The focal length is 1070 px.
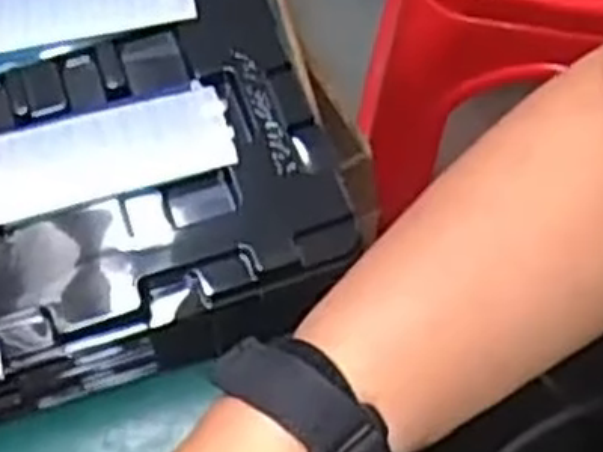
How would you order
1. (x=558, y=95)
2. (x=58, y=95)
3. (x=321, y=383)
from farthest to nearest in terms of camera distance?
(x=58, y=95) → (x=558, y=95) → (x=321, y=383)

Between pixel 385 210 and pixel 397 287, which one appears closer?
pixel 397 287

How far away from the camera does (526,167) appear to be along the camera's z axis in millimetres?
376

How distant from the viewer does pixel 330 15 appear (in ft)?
4.332

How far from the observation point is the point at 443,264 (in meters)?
0.369

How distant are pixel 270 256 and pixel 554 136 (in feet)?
0.365

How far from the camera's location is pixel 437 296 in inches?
14.37

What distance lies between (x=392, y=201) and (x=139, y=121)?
0.586m

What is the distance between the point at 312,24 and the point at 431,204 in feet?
3.129

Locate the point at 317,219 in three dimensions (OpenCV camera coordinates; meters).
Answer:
(0.006, -0.003, 0.403)

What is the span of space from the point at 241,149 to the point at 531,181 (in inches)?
4.44

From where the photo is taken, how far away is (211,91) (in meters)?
0.429

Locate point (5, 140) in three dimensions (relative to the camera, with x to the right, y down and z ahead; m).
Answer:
(-0.116, -0.033, 0.417)

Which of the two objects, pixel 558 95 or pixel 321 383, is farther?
pixel 558 95

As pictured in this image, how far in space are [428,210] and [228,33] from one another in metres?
0.123

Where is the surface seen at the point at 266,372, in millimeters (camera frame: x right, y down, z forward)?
(-12, 48, 352)

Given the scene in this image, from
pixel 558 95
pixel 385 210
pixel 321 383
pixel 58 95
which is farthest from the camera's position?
pixel 385 210

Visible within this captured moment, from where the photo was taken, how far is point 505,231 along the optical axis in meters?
0.371

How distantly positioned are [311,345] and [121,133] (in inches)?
4.87

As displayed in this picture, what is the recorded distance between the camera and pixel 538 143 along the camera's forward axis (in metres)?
0.380

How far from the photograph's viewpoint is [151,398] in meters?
0.431

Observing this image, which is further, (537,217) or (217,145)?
(217,145)

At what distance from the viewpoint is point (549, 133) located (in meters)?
0.381
